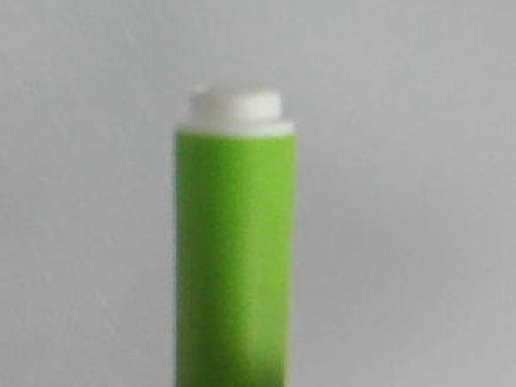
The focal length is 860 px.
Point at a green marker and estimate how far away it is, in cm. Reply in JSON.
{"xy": [237, 147], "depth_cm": 9.2}
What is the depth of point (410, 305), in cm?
20.8
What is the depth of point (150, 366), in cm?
20.8
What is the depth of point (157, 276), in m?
0.210
